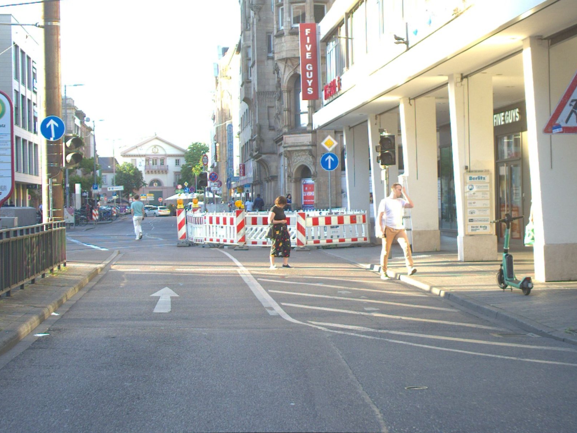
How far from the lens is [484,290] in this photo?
20.3 meters

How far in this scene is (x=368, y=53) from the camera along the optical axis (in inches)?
1521

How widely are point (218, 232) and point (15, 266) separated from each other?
2341 centimetres

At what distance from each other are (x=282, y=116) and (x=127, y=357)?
68.1m

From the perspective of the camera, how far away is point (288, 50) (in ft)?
226

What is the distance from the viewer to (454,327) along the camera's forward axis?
1583cm

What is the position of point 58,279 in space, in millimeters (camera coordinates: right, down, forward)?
(-4015, 1097, 21539)

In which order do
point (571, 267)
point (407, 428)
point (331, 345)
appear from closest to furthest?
point (407, 428) → point (331, 345) → point (571, 267)

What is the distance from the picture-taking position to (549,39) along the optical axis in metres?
21.0

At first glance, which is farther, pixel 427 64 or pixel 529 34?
pixel 427 64

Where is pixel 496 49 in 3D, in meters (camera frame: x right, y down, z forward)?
(3.79, -3.02, 22.50)

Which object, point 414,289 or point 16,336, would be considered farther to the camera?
point 414,289

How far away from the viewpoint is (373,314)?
17.4 metres

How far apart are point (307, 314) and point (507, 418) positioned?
27.7ft

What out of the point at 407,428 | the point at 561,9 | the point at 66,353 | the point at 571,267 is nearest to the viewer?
the point at 407,428

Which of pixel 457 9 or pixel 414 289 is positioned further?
pixel 457 9

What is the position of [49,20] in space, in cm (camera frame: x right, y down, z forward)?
(-575, -467, 2962)

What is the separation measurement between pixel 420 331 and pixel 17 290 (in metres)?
5.79

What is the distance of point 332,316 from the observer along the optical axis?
16904 millimetres

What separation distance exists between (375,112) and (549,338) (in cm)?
2436

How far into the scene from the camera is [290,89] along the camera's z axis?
246 feet

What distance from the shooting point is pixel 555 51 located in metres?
21.2

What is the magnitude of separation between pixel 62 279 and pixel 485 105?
10.5 m
